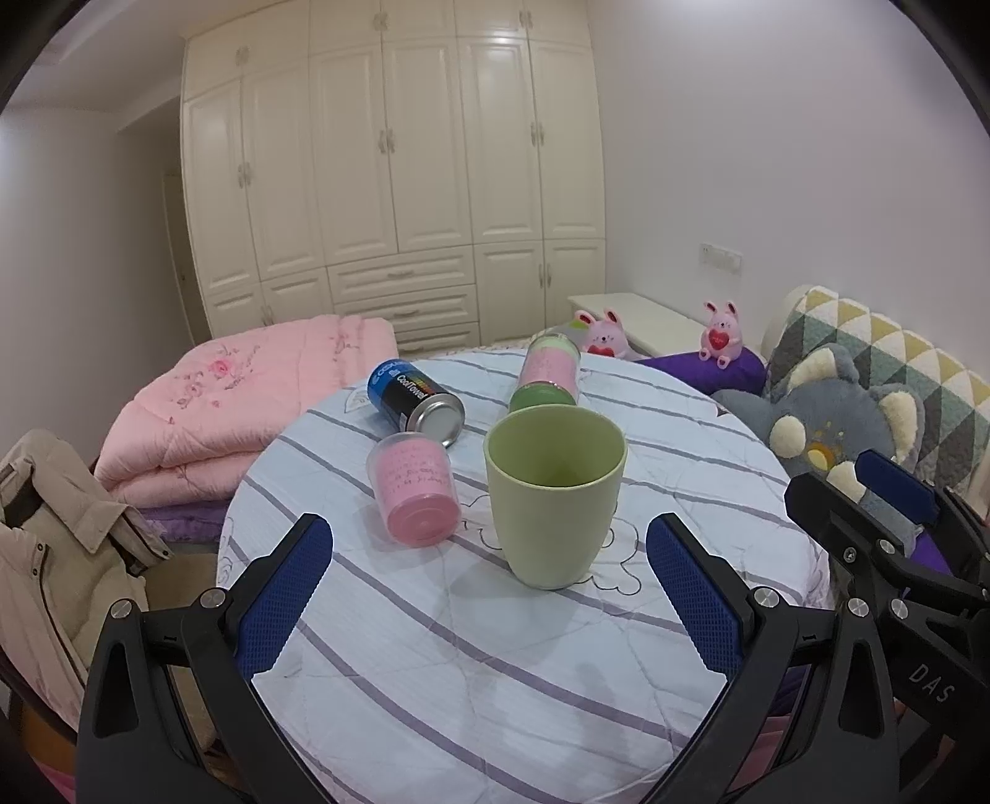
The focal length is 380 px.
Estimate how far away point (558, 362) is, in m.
0.393
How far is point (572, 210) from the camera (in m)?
1.949
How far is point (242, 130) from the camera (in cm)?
130.5
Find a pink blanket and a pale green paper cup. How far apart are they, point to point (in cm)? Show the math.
Pink blanket: pixel (190, 433), depth ≈ 71.6 cm
Pale green paper cup: pixel (555, 462), depth ≈ 24.3 cm
Offset across the image ≈ 76.5 cm
Depth offset = 71.6 - 24.3 = 47.3 cm
Straight-line distance = √(offset across the image² + depth offset²) = √(76.5² + 47.3²) = 89.9 cm
